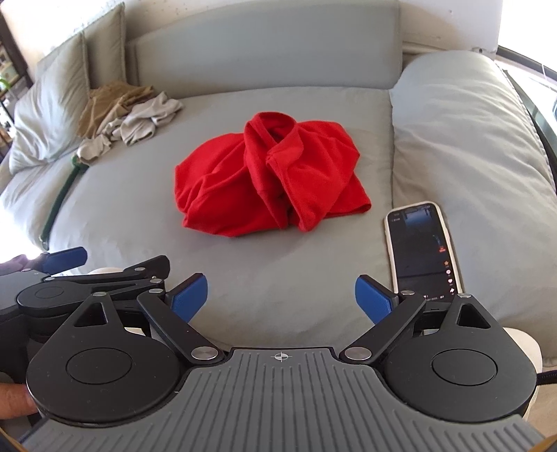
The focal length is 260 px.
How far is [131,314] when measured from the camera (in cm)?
7.6

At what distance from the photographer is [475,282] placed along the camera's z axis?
242mm

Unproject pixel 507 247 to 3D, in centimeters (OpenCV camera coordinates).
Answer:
(27.1, 3.0, 23.2)

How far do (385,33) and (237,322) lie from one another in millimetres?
689

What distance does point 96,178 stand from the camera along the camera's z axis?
54.8cm

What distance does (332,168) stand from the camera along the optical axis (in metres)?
0.354

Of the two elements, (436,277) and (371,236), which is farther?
(371,236)

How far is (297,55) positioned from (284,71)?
5.7 cm

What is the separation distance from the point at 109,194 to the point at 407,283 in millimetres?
606

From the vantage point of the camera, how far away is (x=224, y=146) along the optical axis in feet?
1.258

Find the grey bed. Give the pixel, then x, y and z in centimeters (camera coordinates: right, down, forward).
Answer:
(139, 216), at (-27.7, -1.2, 43.7)

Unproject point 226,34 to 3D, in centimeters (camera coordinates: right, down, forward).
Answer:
(-17.1, -53.8, 58.9)

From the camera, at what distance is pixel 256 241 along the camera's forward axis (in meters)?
0.362

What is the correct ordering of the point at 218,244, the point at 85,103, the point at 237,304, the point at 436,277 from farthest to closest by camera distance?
the point at 85,103 > the point at 218,244 > the point at 237,304 > the point at 436,277

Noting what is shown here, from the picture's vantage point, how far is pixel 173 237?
0.393 metres

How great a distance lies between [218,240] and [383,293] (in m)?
0.306

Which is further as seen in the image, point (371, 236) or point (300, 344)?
point (371, 236)

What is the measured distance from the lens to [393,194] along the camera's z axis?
386 millimetres

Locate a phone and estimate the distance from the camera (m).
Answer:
[421,247], 0.300 m

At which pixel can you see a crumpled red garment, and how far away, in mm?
(272,181), 311 mm
